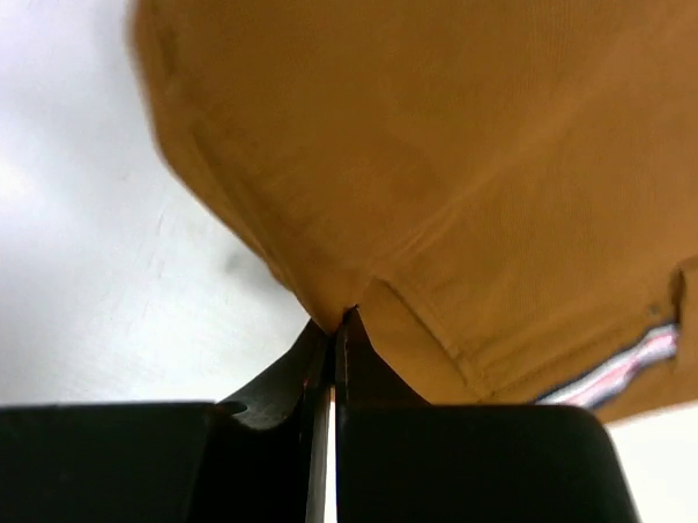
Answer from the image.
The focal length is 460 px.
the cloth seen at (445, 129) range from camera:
134 millimetres
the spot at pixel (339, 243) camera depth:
147 millimetres
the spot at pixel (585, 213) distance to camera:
155 millimetres
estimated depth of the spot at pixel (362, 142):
134 millimetres
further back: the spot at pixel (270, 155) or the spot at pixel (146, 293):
the spot at pixel (146, 293)
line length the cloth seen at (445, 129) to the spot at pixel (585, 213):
61 millimetres
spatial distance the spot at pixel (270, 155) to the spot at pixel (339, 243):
35 millimetres
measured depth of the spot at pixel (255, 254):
150 millimetres
